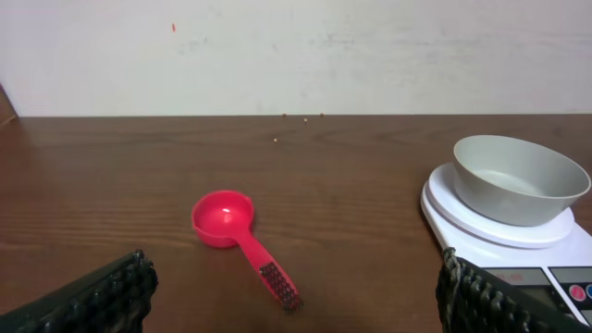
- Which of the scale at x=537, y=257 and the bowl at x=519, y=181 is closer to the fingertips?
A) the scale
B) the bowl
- A
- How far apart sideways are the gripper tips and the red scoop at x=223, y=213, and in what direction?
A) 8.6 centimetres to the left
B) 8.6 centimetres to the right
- A
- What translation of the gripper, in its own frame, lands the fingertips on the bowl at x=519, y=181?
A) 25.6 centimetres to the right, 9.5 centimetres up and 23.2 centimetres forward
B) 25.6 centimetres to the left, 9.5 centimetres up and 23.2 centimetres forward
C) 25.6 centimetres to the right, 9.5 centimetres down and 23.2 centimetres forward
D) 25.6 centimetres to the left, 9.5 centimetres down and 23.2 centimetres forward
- C
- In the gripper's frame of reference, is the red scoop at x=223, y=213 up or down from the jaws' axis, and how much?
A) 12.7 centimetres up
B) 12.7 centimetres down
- B
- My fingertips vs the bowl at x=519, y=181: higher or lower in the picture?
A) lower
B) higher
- A
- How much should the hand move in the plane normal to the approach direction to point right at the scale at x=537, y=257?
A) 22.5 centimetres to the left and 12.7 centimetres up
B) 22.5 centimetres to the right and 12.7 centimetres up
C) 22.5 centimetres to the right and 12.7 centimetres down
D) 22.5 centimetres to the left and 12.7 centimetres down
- C
